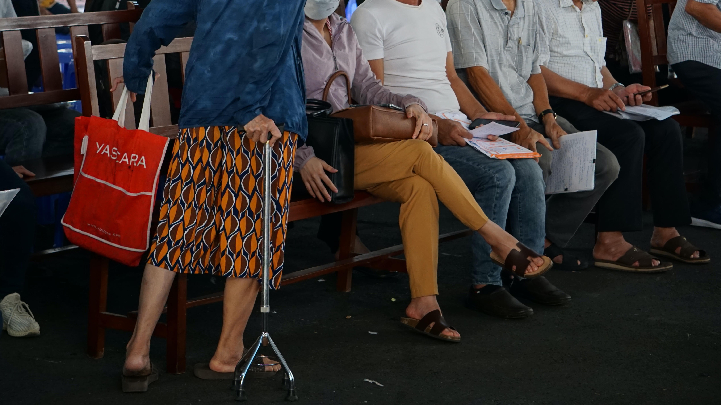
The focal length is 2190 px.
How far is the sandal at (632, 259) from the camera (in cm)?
777.1
